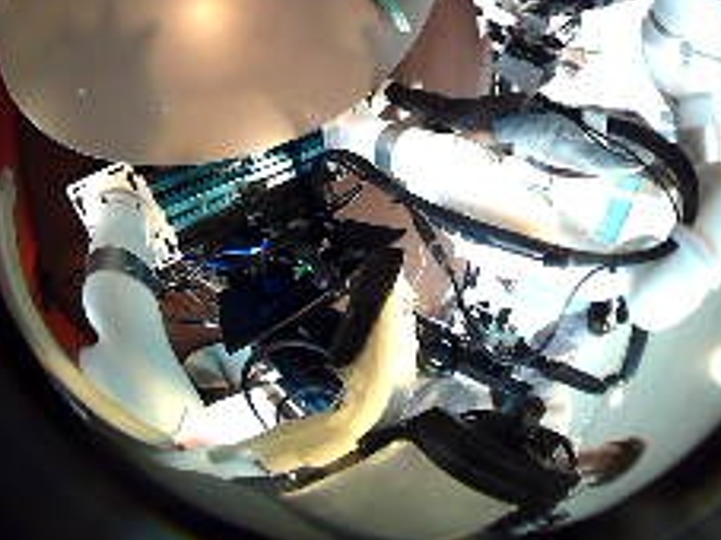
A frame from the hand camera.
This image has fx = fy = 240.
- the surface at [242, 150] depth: 11.3 inches
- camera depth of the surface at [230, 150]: 10.9 inches
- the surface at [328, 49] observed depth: 9.5 inches
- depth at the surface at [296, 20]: 7.4 inches
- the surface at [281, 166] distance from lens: 16.3 inches
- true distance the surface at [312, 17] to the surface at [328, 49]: 2.1 inches
